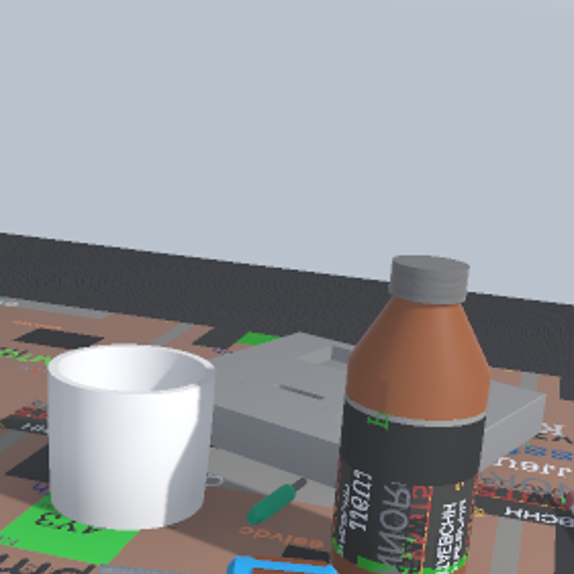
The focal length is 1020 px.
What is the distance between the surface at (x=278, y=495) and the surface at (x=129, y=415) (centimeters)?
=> about 8.8 cm
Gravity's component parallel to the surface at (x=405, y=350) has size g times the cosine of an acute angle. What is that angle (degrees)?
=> about 30°
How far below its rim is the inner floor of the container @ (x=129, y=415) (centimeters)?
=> about 5.8 cm
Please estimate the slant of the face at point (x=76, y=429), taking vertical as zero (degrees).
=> about 1°
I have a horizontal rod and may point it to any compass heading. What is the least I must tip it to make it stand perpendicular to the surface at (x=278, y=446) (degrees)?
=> about 0°
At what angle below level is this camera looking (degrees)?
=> about 12°
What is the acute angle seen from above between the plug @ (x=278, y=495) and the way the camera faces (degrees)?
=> about 26°
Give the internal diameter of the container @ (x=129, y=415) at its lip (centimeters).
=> about 6.9 cm
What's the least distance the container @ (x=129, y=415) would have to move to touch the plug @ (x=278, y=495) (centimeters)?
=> about 2.5 cm
